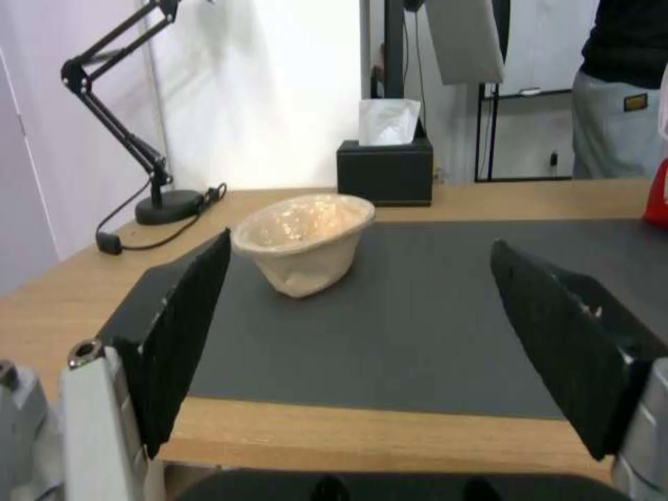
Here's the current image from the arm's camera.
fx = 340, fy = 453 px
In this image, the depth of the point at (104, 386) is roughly 7.0 cm.
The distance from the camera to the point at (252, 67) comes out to 85.1 cm.
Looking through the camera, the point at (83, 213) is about 98.2 cm away.
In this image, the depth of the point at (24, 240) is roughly 95.9 cm.
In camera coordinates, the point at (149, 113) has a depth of 88.9 cm.
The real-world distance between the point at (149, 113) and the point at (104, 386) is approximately 97.5 cm.
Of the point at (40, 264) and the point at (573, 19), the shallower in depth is the point at (40, 264).
